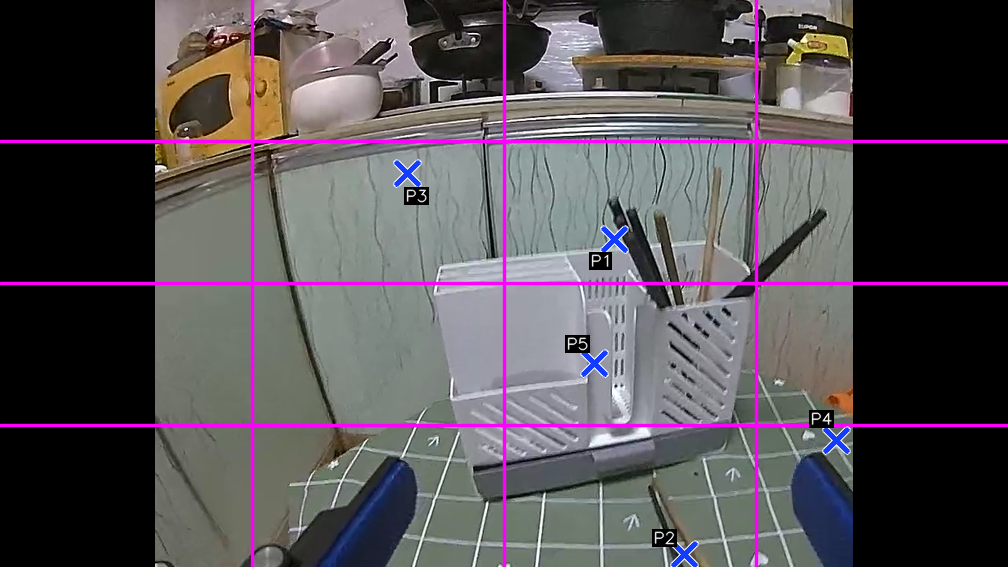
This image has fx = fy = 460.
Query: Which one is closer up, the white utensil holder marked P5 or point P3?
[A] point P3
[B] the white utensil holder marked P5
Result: B
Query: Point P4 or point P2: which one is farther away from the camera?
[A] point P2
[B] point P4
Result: B
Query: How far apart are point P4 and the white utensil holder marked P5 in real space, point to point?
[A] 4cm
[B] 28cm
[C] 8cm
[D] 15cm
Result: B
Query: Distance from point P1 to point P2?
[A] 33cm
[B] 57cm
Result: B
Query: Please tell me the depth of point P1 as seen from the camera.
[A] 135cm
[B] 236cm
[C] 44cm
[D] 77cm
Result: D
